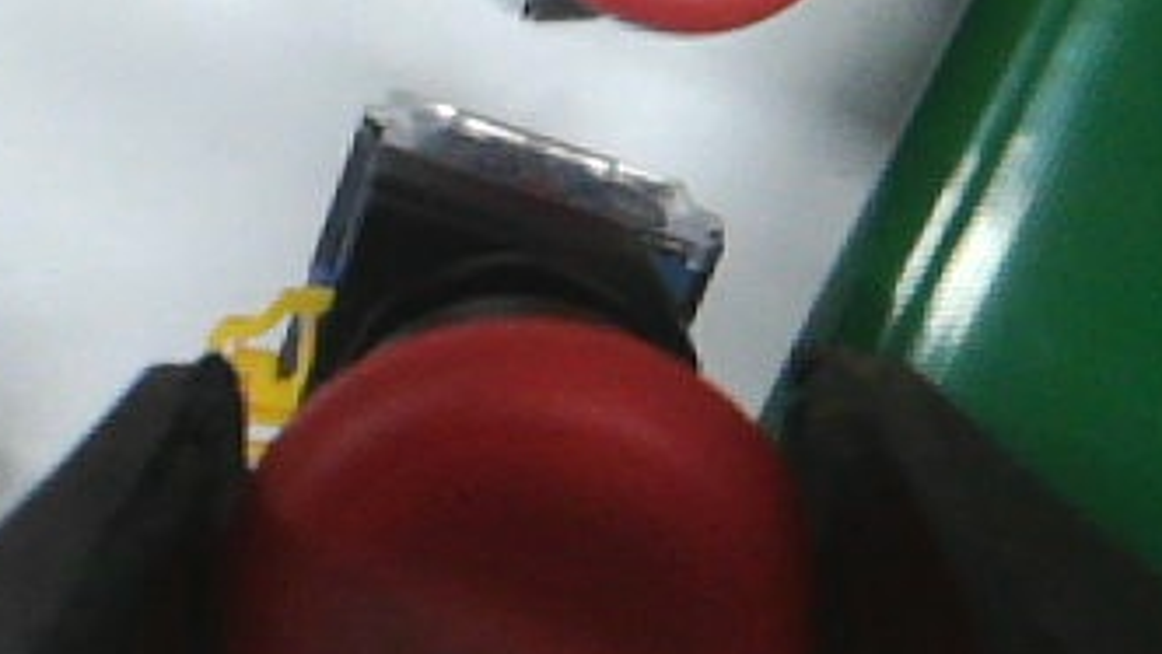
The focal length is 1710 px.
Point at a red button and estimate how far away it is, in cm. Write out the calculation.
Location: (519, 589)
Edge pixels: (232, 605), (806, 605)
Apparent span = 806 − 232 = 574 px
Real span ≈ 3.8 cm
Depth = focal length × real span / apparent span = 1710 × 3.8 / 574 = 11.3 cm
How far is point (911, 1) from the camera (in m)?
0.253
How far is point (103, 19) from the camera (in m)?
0.248
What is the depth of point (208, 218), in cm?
25.1
